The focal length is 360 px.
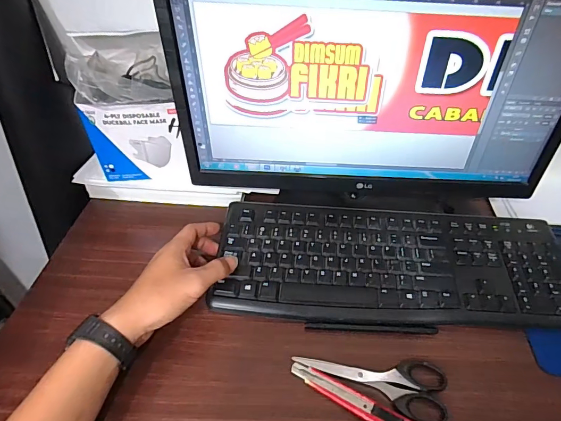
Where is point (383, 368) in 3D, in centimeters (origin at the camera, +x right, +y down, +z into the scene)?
(10.8, 16.1, 37.9)

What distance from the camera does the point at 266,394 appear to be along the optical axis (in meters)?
0.37

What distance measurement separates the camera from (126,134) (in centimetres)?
46.4

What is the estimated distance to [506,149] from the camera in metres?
0.40

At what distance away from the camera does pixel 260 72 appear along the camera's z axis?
36.4 cm

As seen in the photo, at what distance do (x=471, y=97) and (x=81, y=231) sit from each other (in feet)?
1.70

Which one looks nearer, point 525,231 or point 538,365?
point 538,365

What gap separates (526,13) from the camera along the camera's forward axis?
0.30m

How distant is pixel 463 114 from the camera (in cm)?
37.3

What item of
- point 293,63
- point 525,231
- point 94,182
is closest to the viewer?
point 293,63

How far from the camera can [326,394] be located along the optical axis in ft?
1.21

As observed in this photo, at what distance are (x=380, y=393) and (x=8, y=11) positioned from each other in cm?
57.2

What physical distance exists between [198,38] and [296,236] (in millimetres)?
256

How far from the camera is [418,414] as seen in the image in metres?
0.35

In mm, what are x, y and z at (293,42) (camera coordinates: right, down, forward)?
(13, -164, 341)

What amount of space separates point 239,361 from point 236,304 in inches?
2.31

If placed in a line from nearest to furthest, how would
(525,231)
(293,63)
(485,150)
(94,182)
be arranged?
(293,63), (485,150), (525,231), (94,182)

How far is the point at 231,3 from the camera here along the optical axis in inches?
12.72

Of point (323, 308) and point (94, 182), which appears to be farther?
point (94, 182)

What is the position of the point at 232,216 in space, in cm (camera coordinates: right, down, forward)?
(-6.2, 0.6, 49.7)

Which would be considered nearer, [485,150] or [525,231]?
[485,150]

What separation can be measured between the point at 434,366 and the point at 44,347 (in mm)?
408

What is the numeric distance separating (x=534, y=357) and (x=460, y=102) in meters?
0.29
